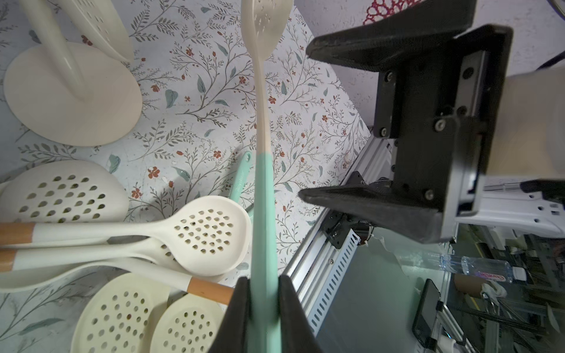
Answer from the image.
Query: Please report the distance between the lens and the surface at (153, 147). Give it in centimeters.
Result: It's roughly 30.0cm from the lens.
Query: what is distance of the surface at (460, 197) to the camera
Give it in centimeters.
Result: 11.0cm or so.
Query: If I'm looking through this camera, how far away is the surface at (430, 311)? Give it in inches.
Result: Roughly 23.7in from the viewpoint.
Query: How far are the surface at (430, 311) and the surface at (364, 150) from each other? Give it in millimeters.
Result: About 505mm.
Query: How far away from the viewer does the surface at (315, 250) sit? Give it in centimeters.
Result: 41.9cm from the camera.
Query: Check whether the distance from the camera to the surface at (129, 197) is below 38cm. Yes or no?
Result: Yes.
